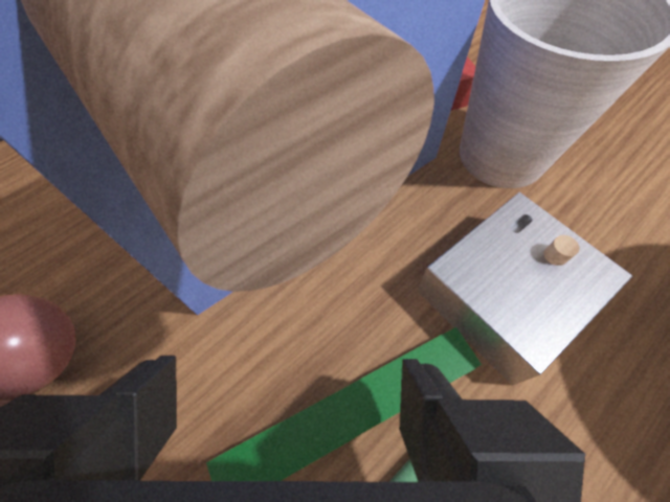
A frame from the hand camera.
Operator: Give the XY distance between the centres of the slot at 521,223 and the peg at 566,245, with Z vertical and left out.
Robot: around 20 millimetres
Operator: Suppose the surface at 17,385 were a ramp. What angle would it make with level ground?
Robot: around 78°
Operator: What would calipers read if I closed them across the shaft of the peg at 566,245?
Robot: around 10 millimetres
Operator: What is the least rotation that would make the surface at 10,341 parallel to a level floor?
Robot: around 39°
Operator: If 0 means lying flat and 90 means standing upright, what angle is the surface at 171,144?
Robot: around 45°
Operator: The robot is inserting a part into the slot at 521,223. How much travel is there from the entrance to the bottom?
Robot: around 7 millimetres
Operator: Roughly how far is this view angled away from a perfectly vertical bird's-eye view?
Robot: around 28°
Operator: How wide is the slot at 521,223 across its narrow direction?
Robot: around 5 millimetres
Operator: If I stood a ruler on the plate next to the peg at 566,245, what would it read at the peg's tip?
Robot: around 9 millimetres
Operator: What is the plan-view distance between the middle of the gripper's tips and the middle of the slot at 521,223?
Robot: around 126 millimetres
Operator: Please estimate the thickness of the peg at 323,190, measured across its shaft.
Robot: around 41 millimetres
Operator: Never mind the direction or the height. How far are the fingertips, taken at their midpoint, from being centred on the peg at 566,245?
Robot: around 127 millimetres
